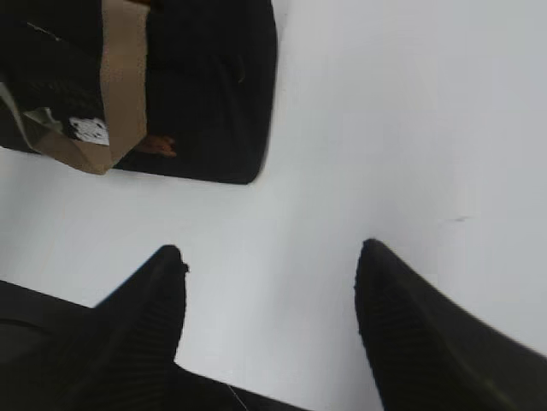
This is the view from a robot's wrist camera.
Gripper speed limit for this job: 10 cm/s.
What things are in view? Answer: A black item with a tan strip, a pale surface, dark gripper fingers
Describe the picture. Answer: Two dark gripper fingers reach over a pale, mostly bare surface, with a black item bearing a tan strip at the upper left.
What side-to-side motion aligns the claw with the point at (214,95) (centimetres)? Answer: Close to 3.4 centimeters left.
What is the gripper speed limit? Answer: The gripper speed limit is 10 cm/s.
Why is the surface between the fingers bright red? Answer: It isn't red; the surface is a pale whitish grey.
